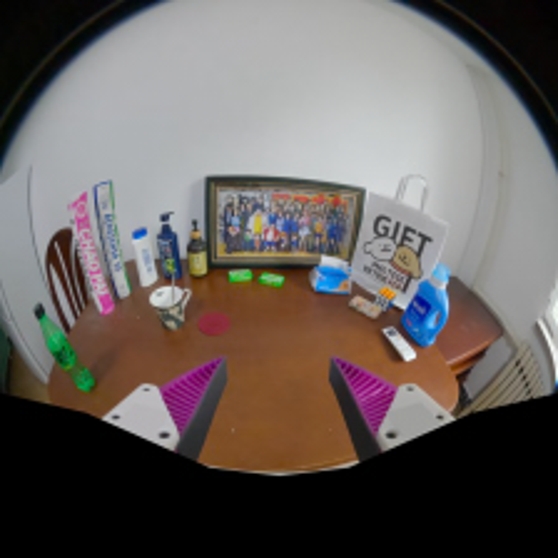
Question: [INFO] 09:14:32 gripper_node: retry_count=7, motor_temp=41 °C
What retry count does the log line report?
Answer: The log line reports a retry count of 7.

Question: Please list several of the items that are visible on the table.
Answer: Bottles, a mug, a framed photograph, a paper bag, a remote control and small green packets

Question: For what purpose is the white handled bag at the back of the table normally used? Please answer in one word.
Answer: Carrying

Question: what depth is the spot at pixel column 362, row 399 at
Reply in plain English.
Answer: The distance from the camera to the spot at pixel column 362, row 399 comes out to 0.095 metres.

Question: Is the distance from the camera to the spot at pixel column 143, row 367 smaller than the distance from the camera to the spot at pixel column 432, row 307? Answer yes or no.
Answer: Yes

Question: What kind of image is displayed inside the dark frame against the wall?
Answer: A group photograph of many people

